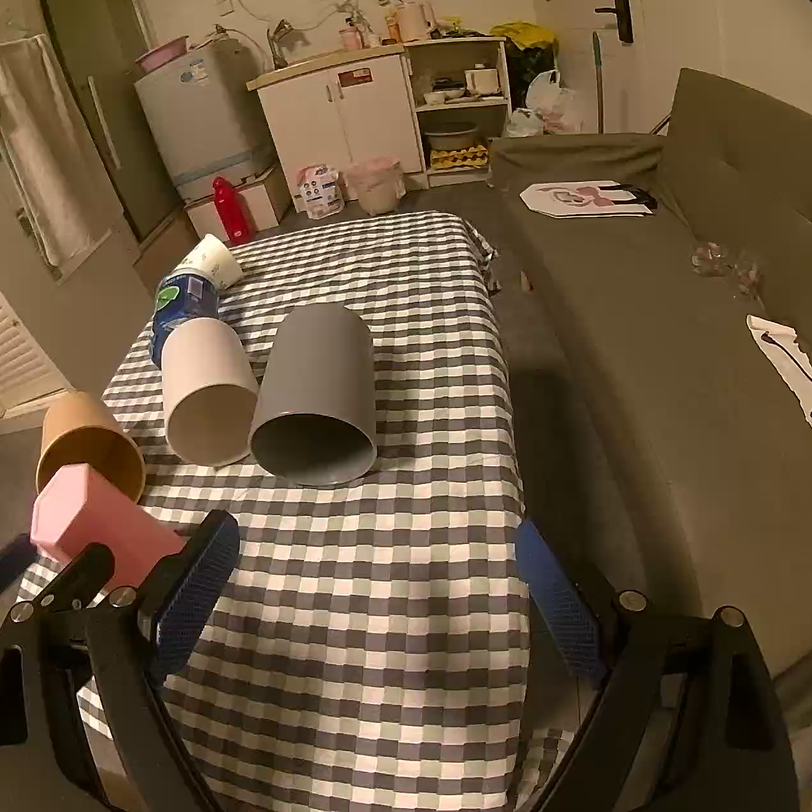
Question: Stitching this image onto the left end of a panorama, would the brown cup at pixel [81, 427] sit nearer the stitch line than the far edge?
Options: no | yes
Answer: no

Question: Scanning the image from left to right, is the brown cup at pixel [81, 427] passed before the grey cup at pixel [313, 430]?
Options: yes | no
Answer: yes

